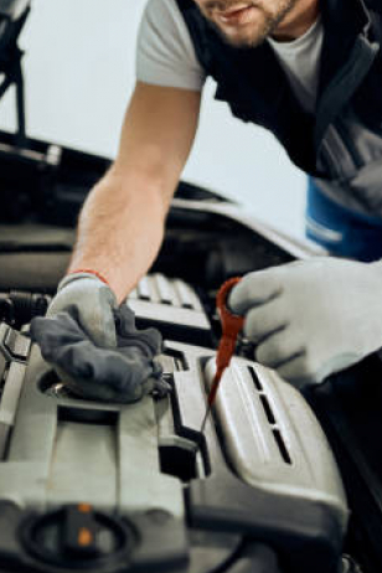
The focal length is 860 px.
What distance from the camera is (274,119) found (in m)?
1.37

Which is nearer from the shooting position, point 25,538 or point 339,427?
point 25,538

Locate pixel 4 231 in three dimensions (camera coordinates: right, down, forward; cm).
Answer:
(-31, -9, 147)

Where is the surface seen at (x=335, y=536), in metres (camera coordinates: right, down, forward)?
(0.12, 0.20, 0.70)

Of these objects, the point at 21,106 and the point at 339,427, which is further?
the point at 21,106

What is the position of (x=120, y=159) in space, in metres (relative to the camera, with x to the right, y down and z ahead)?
(-0.11, -0.20, 1.38)

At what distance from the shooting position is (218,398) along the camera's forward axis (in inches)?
34.7

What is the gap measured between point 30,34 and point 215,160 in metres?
1.01

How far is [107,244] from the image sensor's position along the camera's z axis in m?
1.21

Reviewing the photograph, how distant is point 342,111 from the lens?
133cm

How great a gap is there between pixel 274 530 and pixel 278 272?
291 millimetres

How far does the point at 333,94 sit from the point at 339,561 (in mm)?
721

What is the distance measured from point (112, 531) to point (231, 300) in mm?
319

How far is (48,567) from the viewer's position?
61cm

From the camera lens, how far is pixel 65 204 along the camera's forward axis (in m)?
1.61

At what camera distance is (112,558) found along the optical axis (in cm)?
62

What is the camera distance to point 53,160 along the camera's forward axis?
1.59 meters

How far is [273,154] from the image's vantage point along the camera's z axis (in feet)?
13.3

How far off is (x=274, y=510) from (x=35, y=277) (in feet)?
2.17

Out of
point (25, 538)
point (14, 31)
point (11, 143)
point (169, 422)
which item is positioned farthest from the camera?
point (11, 143)

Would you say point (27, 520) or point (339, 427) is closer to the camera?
point (27, 520)

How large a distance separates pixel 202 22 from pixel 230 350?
2.07 feet

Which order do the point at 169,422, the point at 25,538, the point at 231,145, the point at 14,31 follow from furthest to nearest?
the point at 231,145, the point at 14,31, the point at 169,422, the point at 25,538
